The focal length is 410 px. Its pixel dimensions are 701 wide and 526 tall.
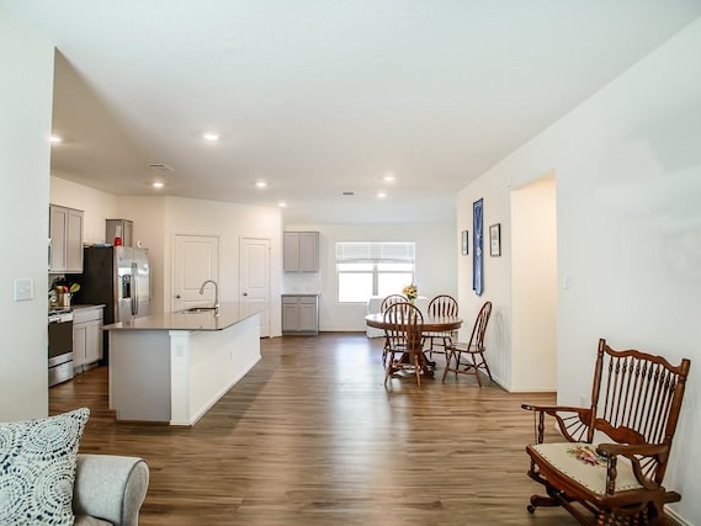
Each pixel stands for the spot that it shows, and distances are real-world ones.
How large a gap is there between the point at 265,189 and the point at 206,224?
5.33 ft

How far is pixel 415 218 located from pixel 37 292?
7549mm

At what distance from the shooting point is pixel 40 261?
2.09 m

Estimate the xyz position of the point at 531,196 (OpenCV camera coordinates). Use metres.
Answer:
(1.93, -0.71, 4.41)

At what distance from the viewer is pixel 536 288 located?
4.39 meters

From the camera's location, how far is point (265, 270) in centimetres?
797

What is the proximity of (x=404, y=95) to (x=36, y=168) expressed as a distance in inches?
88.3

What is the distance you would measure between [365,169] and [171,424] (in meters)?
3.38

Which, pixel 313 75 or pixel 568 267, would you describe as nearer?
pixel 313 75

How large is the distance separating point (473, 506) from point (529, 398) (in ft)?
7.42

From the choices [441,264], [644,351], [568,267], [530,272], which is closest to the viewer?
[644,351]

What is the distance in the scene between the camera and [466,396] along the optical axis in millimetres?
4369

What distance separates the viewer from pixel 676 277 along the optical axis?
217cm

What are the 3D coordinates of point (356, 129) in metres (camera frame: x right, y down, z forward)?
(0.05, -1.15, 3.56)

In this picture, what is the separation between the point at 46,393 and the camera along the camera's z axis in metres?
2.14

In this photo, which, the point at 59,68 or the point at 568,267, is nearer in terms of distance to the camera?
the point at 59,68

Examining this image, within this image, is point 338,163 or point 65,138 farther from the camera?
point 338,163

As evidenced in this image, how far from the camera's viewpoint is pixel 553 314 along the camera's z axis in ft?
14.6

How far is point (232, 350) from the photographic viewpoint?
469 centimetres

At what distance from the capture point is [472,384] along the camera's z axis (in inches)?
189

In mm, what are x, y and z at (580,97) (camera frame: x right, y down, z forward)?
(1634, -1172, 2942)

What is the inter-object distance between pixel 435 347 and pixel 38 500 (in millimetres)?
6275

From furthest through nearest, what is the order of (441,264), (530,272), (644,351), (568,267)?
(441,264) → (530,272) → (568,267) → (644,351)
